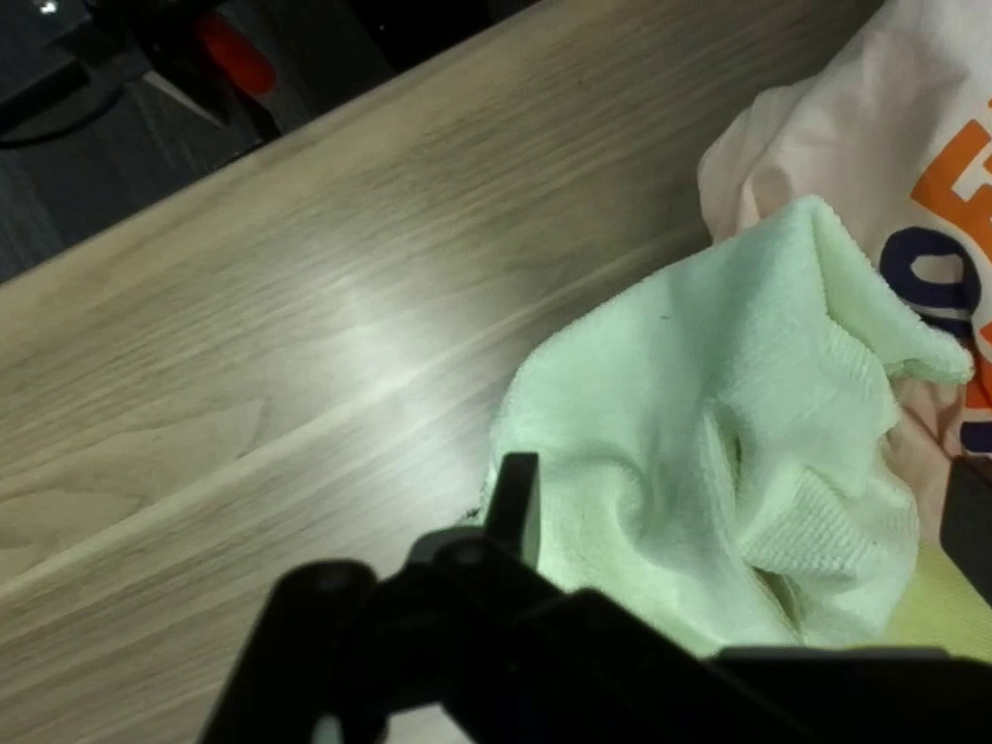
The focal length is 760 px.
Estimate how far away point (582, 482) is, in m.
0.27
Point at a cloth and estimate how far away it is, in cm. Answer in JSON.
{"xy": [702, 406], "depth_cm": 21.5}
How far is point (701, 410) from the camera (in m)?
0.21
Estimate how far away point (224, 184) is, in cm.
30.6
